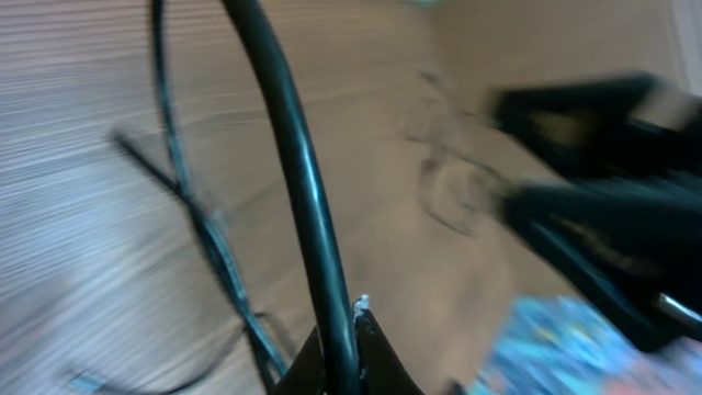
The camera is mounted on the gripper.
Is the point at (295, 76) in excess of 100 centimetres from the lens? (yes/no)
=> no
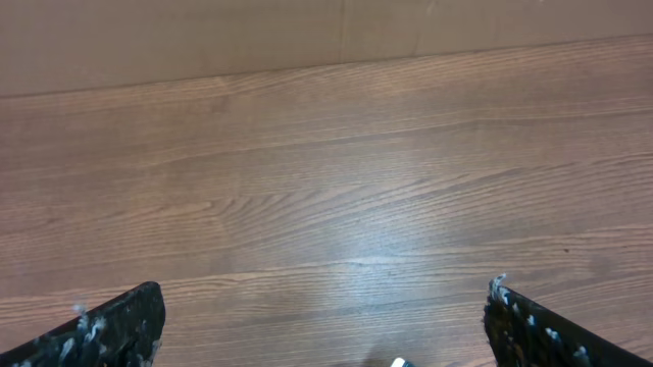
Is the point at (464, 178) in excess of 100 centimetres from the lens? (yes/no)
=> no
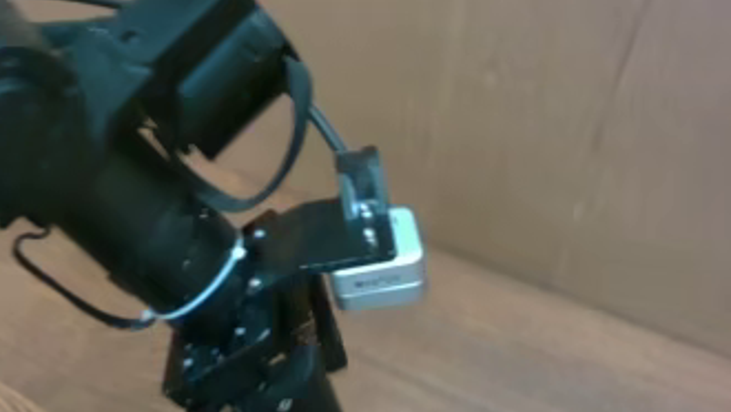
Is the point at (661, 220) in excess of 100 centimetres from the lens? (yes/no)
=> no
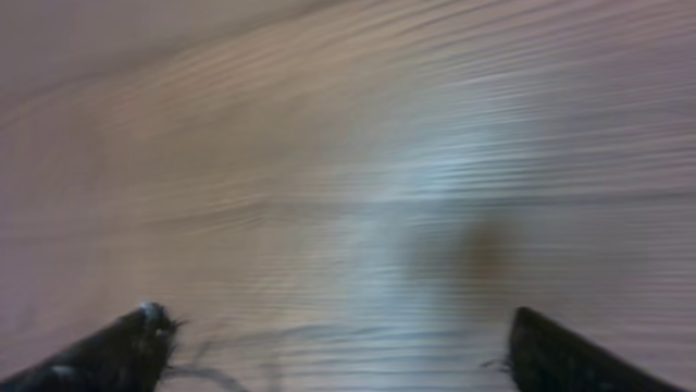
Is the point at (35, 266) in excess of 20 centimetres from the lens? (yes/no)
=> yes
